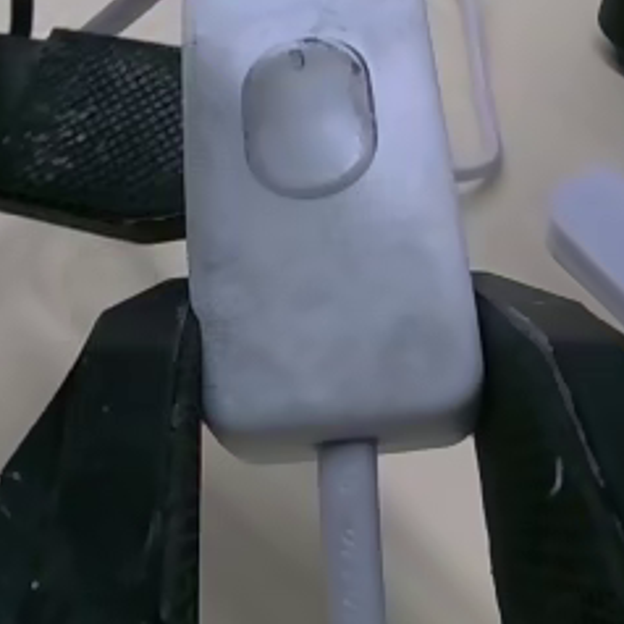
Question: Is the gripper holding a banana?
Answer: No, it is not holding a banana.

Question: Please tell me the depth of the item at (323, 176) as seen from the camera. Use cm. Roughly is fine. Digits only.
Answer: 9

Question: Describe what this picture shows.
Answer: Black gripper jaws are on either side of a pale grey, rounded rectangular device with a cord coming out of its end, above a light-coloured surface.

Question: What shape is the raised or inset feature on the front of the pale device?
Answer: It is a rounded oval.

